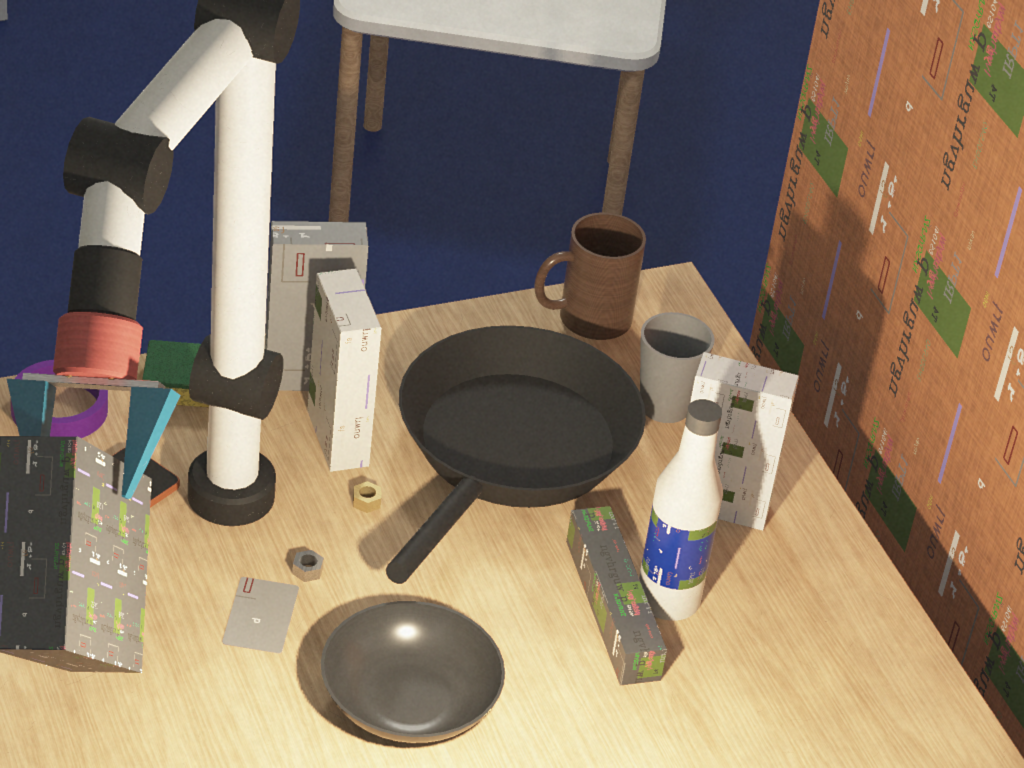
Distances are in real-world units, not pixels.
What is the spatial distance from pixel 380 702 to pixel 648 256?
1.741 metres

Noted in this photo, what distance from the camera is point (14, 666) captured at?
2363 millimetres

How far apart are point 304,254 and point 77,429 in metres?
0.274

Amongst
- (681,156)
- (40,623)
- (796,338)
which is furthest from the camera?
(681,156)

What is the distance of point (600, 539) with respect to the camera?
249.5cm

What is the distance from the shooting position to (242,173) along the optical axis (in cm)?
226.2

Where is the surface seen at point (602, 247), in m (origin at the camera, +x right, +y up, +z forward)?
(0.093, 0.140, 2.792)

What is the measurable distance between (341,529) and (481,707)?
26.5 centimetres

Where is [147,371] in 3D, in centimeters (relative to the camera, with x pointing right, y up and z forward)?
(-35.3, 1.2, 262.9)

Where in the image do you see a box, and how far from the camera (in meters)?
[747,432], 2.516 meters

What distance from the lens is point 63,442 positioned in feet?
6.531

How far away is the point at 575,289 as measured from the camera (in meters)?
2.751

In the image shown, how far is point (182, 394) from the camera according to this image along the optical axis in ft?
8.621

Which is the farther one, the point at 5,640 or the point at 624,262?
the point at 624,262

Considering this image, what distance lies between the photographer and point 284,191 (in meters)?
4.046

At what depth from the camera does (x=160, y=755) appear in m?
2.303

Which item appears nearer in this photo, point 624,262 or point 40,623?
point 40,623

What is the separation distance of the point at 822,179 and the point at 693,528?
21.13 inches

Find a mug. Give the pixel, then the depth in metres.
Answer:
(598, 276), 2.725 metres
